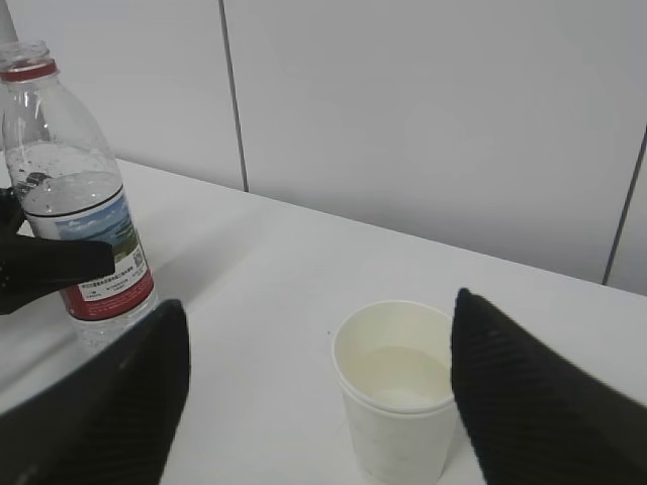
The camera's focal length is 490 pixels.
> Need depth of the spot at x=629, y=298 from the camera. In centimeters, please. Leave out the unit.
41.0
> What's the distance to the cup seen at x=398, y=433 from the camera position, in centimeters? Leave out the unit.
24.6
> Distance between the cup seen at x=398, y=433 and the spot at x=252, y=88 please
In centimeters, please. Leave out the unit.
41.2
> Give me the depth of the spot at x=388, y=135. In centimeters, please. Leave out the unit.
49.9
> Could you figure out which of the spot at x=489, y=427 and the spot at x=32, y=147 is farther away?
spot at x=32, y=147
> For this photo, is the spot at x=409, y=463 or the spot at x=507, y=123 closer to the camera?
spot at x=409, y=463
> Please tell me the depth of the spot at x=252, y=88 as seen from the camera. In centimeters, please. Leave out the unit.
54.8
